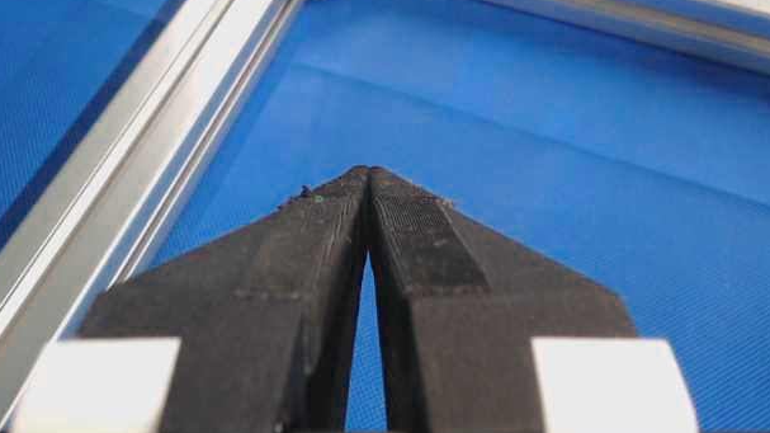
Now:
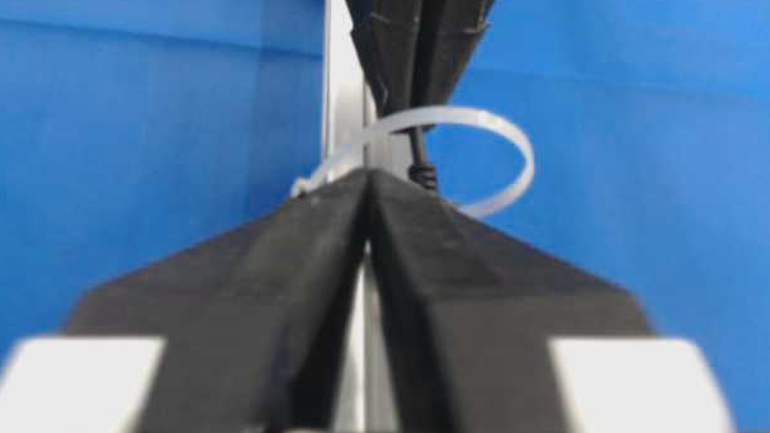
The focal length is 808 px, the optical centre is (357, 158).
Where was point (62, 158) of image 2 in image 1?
[643, 305]
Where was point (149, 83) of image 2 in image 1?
[719, 241]
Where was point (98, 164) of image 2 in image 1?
[678, 320]
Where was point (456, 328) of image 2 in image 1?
on the gripper
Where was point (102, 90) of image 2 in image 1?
[673, 240]
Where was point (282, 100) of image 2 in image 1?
out of view
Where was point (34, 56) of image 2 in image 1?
[606, 191]
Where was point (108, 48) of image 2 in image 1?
[675, 197]
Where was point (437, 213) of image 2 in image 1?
on the gripper
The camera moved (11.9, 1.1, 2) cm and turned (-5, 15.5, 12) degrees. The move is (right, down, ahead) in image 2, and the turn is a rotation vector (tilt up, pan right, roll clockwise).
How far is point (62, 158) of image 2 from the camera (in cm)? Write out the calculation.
In image 1: (643, 305)
Lens distortion: small
With the camera's turn undone = (643, 305) rotated by (5, -15.5, -12) degrees = (428, 191)
Shift in x = 428 - 62 = 366 px
Pixels from centre = 428 - 357 = 71 px
Depth = (focal length * move right - pixels from centre * move ahead) / shift = (808 * 11.9 - 71 * 2) / 366 = (9615.2 - 142) / 366 = 9473.2 / 366 = 25.9 cm
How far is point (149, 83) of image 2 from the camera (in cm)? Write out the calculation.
In image 1: (719, 241)
Lens distortion: small
With the camera's turn undone = (719, 241) rotated by (5, -15.5, -12) degrees = (482, 117)
Shift in x = 482 - 149 = 333 px
Pixels from centre = 482 - 357 = 125 px
Depth = (focal length * move right - pixels from centre * move ahead) / shift = (808 * 11.9 - 125 * 2) / 333 = (9615.2 - 250) / 333 = 9365.2 / 333 = 28.1 cm
